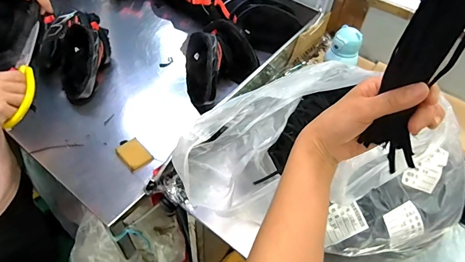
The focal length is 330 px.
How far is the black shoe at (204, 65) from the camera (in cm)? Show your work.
Edges: (202, 31), (202, 106)
Real size across the view ≈ 19.0 cm
Size in pixels = 106 - 31 = 75 px
Depth = focal length * real size / size in pixels = 330 * 19.0 / 75 = 83.6 cm
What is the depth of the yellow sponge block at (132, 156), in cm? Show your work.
Edges: (124, 143), (144, 166)
Real size across the view ≈ 6.7 cm
Size in pixels = sqrt((144 - 124)^2 + (166 - 143)^2) = 30 px
Depth = focal length * real size / size in pixels = 330 * 6.7 / 30 = 73.7 cm
